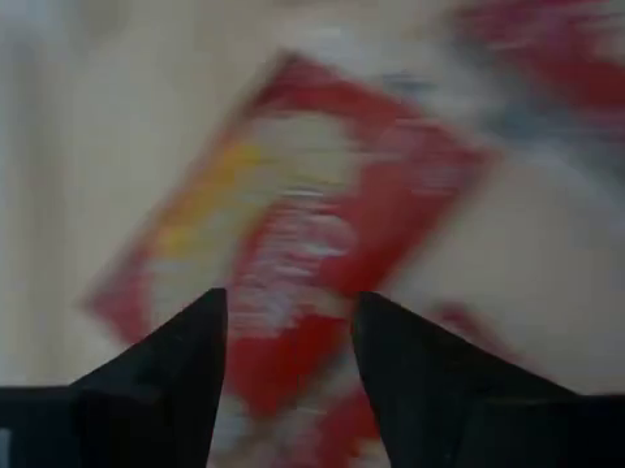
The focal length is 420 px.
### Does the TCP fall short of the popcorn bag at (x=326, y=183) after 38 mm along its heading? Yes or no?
yes

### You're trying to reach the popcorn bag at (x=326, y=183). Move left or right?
right

